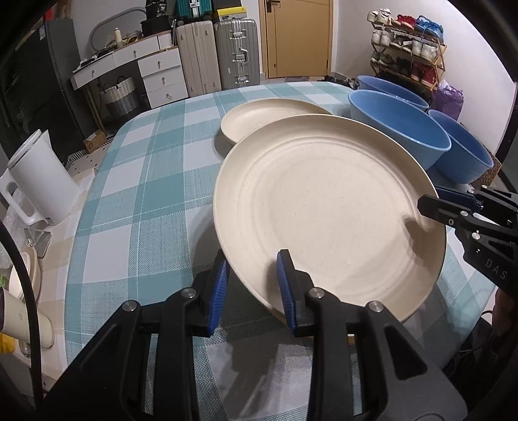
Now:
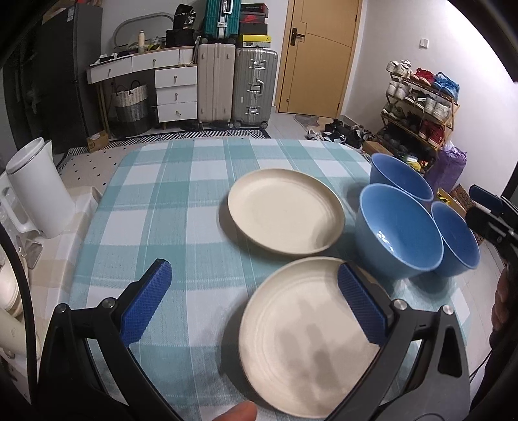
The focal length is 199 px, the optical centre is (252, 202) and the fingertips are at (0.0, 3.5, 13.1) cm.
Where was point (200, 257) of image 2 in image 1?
[199, 179]
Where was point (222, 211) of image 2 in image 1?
[217, 141]
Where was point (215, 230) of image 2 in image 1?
[212, 155]
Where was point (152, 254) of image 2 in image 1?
[150, 188]
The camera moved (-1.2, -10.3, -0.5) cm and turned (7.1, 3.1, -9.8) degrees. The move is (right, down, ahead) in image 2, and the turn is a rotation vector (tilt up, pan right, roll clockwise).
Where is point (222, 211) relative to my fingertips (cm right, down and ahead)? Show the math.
Same point in image 1: (217, 141)
Lens distortion: too large to triangulate
Depth by eye ≈ 38.2 cm
Right of the camera ≈ -5.9 cm
Down from the camera ≈ 1.9 cm
Offset = (right, down, depth) - fingertips = (-5.9, 1.9, 38.2) - (0.0, 3.5, 13.1) = (-5.9, -1.6, 25.1) cm
Between the fingers? no
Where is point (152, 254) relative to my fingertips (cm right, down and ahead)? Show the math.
Same point in image 1: (150, 188)
Lens distortion: too large to triangulate
Depth by eye ≈ 29.0 cm
Right of the camera ≈ -16.7 cm
Down from the camera ≈ 8.7 cm
Offset = (right, down, depth) - fingertips = (-16.7, 8.7, 29.0) - (0.0, 3.5, 13.1) = (-16.7, 5.2, 15.9) cm
Between the fingers? no
